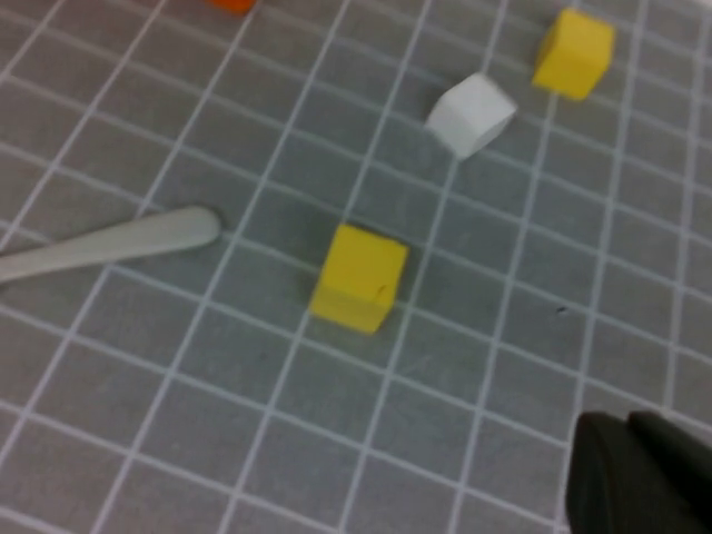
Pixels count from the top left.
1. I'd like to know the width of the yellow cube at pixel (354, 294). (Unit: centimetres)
About 3.5 cm
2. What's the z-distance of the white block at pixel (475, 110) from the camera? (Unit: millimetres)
About 377 mm
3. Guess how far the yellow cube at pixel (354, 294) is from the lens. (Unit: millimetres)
About 304 mm
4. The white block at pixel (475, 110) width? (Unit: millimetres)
About 43 mm
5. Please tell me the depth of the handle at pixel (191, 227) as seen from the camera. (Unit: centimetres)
About 33.1 cm
